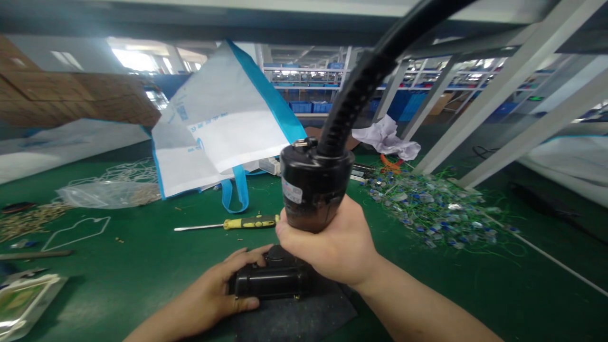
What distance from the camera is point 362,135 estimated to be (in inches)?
24.64

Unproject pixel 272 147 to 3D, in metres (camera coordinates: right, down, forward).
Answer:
(-0.064, -0.081, 0.388)

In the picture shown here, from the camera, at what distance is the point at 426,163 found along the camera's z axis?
0.422 m

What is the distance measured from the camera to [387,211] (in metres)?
0.373

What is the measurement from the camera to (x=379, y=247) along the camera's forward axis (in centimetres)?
29.6

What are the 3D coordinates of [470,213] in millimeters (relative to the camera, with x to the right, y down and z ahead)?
(398, 128, 346)

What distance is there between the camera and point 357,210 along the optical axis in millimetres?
117

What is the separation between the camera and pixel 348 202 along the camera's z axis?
0.387 ft

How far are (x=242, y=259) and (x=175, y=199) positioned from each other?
32.1 centimetres

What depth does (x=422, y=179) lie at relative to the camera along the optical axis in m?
0.401

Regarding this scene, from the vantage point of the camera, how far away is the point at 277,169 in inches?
18.62

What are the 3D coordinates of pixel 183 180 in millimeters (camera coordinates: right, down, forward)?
(-319, 35, 424)

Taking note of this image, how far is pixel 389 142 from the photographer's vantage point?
0.677m
